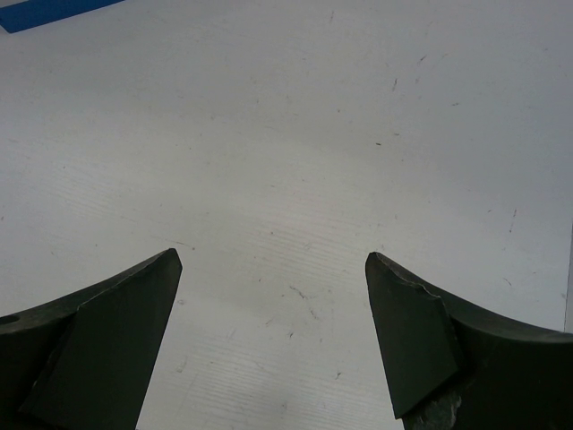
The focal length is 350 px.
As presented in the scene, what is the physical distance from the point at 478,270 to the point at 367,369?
0.132m

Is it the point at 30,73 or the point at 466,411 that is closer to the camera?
the point at 466,411

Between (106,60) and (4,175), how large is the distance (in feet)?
0.500

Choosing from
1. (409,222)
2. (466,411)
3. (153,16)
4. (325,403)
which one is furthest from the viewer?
(153,16)

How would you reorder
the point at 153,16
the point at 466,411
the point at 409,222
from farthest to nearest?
the point at 153,16, the point at 409,222, the point at 466,411

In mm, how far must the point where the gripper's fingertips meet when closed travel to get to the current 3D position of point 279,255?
167

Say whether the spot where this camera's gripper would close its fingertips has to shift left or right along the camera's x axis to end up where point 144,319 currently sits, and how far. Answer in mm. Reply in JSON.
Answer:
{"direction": "left", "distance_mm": 40}

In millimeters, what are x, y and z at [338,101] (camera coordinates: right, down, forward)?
(52, -119, 350)

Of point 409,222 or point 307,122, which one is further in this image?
point 307,122

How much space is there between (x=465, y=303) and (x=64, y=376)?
0.318 feet

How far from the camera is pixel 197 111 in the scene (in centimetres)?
35.0

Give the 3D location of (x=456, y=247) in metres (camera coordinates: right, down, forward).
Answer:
(0.153, 0.025, 0.316)

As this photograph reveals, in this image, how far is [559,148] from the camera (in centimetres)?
33.6

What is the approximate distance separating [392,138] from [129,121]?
26.1 cm

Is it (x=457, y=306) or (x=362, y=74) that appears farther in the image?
(x=362, y=74)

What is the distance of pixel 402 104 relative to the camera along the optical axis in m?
0.349

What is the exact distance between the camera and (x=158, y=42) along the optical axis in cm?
36.9

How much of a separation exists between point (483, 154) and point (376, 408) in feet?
0.828

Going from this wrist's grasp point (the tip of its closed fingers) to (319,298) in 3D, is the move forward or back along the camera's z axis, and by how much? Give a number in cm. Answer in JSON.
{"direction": "forward", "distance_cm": 15.8}

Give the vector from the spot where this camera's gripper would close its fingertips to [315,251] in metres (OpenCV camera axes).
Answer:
(0.032, 0.011, 0.167)

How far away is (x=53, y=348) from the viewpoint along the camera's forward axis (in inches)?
2.74

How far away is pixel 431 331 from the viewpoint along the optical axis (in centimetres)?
8.6

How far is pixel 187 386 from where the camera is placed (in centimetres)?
29.3

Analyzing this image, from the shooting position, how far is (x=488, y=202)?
325mm

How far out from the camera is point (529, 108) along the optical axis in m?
0.346

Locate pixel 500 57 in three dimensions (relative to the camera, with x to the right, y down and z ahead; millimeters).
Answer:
(221, -169, 360)

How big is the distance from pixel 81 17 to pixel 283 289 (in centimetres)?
36.4
